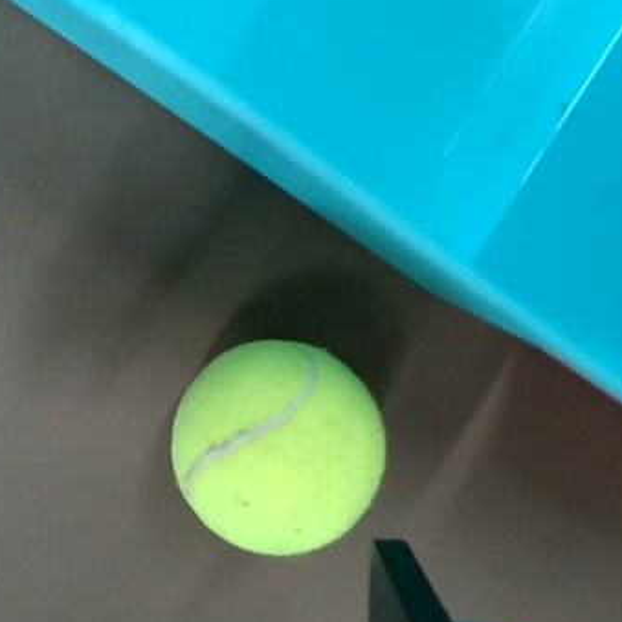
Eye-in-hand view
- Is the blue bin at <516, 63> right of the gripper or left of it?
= right
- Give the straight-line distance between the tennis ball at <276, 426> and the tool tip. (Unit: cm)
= 5.5
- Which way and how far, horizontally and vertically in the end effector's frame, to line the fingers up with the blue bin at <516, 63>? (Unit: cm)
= 12.5 right / 13.4 up
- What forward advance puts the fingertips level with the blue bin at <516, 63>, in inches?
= 4.5
